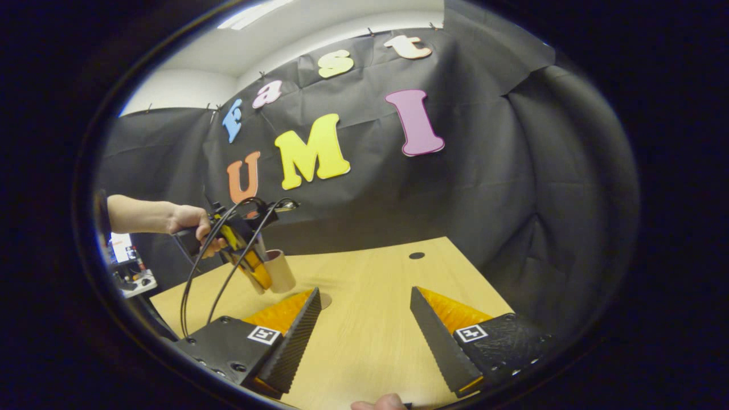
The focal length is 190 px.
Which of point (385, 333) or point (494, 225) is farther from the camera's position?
point (494, 225)

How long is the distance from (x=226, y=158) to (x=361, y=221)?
3.407ft

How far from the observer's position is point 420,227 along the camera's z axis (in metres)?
0.665

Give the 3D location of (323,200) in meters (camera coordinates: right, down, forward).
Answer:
(-0.174, -0.049, 0.721)

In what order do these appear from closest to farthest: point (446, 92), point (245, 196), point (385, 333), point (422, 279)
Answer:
point (385, 333) → point (422, 279) → point (446, 92) → point (245, 196)

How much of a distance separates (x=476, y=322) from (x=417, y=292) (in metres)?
0.062

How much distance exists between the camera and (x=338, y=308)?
34.9 cm

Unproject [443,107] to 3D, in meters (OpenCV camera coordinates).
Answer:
(0.289, -0.442, 0.540)

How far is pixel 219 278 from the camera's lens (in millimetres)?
597

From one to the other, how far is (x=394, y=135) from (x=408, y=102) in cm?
16.5

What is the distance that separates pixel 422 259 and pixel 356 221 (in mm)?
303

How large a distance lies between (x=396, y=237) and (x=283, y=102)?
3.192 feet

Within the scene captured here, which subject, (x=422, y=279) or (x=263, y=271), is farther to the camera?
(x=422, y=279)

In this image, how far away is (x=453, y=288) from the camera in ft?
1.088

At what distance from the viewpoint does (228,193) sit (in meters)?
0.922

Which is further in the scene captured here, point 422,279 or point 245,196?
point 245,196

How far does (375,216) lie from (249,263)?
0.482m

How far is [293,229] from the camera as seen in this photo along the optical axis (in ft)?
2.560

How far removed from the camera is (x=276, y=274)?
340 mm

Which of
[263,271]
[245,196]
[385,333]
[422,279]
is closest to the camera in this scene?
[385,333]

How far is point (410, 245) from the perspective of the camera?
2.177 feet

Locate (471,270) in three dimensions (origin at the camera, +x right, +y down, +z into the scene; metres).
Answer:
(0.263, 0.169, 0.380)

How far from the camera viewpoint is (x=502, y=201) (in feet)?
1.796
